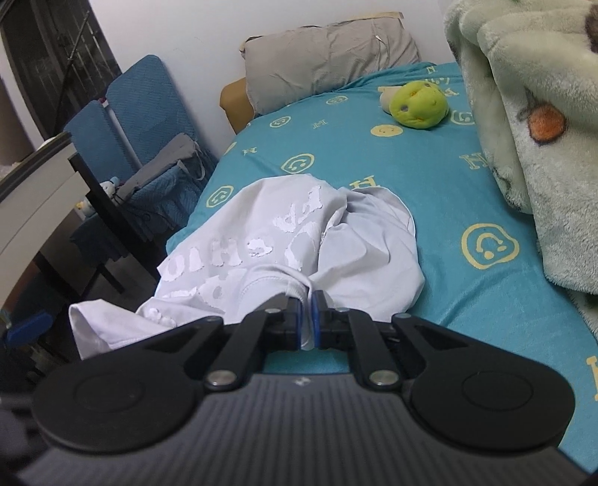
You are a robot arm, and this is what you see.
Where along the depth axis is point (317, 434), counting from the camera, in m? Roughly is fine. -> Depth: 0.04 m.
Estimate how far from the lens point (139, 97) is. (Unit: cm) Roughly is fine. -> About 106 cm from the camera.
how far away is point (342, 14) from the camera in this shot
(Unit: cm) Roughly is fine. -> It's about 92 cm away.
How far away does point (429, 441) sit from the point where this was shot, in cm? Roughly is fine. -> 4 cm, roughly.
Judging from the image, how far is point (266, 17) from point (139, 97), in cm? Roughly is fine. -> Estimated: 71 cm.
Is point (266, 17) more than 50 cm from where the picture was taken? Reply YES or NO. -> YES
